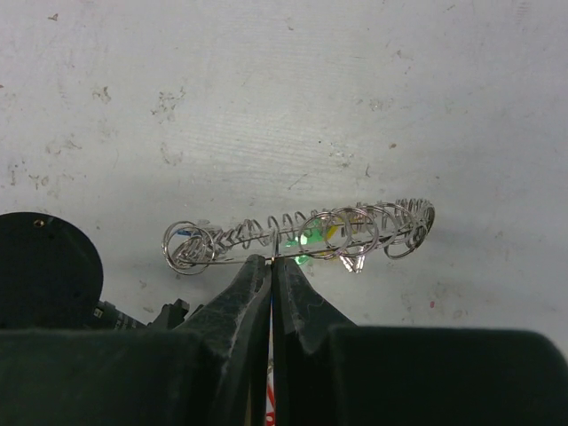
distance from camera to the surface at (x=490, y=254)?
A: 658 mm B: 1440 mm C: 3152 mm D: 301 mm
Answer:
D: 301 mm
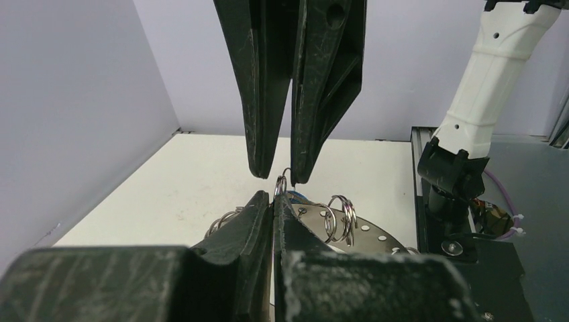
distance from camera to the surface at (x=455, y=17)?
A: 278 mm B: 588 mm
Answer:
B: 588 mm
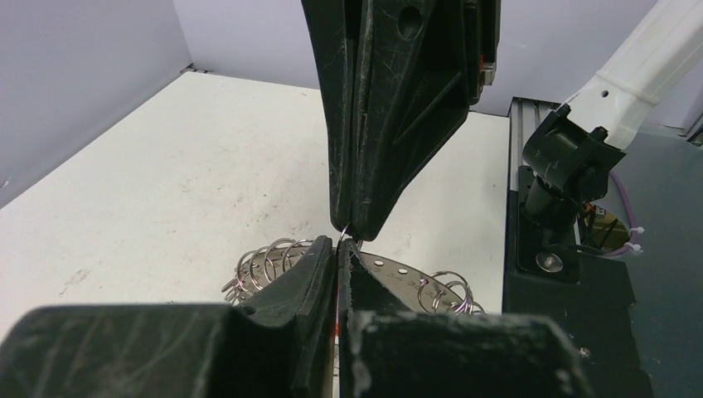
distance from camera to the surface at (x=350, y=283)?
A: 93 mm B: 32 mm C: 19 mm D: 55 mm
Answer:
A: 93 mm
